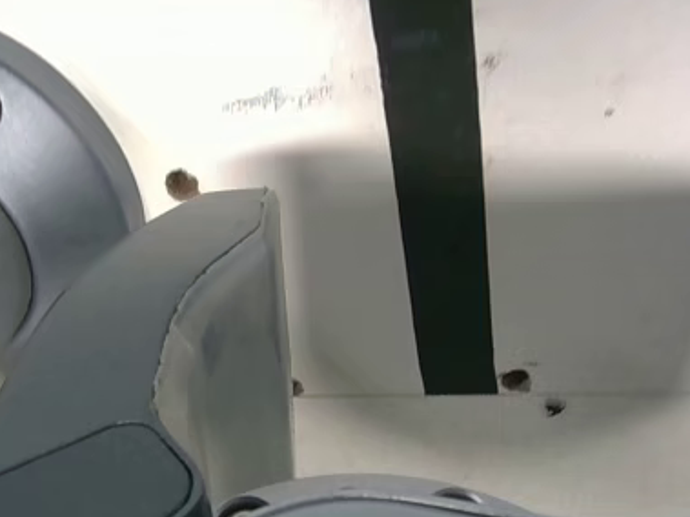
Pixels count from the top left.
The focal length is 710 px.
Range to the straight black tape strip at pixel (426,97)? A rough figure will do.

roughly 0.16 metres

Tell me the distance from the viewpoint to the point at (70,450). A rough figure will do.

roughly 0.07 metres

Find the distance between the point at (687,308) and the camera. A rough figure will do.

roughly 0.18 metres

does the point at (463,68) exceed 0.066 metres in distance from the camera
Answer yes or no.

yes

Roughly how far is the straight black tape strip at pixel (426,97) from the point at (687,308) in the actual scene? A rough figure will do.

roughly 0.08 metres

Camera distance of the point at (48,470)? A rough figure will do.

roughly 0.07 metres

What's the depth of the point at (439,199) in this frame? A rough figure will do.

roughly 0.17 metres

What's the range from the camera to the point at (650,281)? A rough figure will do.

roughly 0.18 metres

